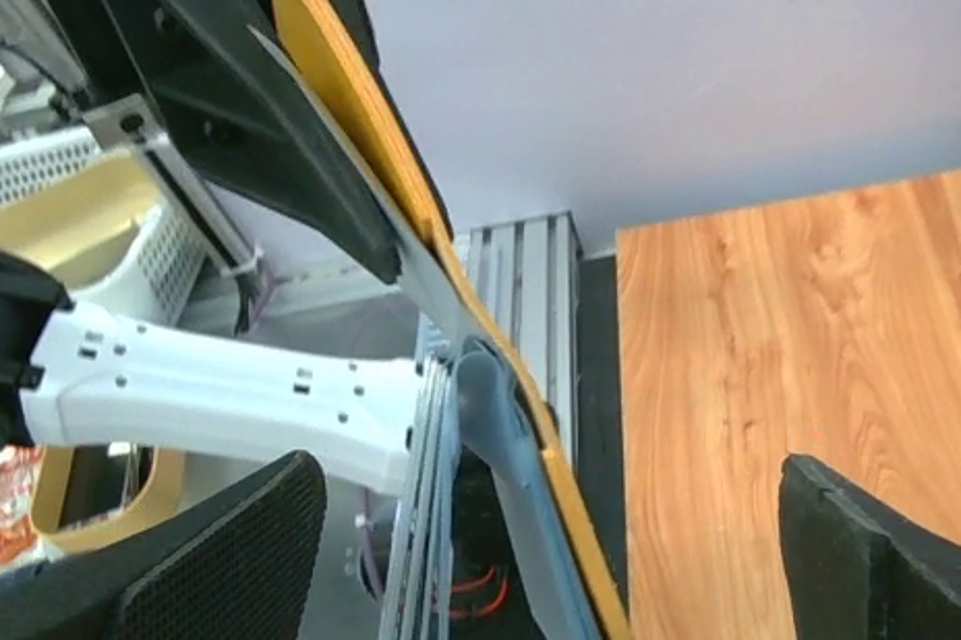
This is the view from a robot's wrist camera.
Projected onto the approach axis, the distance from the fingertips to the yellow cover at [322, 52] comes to 0.077 metres.
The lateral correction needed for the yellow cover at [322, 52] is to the left.
